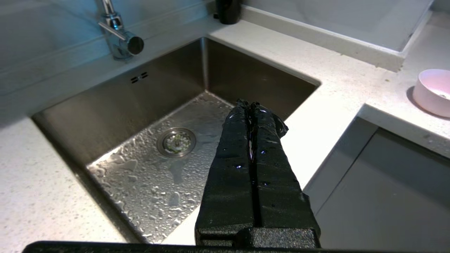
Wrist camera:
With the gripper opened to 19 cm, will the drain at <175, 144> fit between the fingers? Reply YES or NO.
YES

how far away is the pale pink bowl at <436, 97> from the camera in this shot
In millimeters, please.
Around 441 mm

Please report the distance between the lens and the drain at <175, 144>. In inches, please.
Around 26.6 in

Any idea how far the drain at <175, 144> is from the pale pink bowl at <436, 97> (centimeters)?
Around 61.1 cm

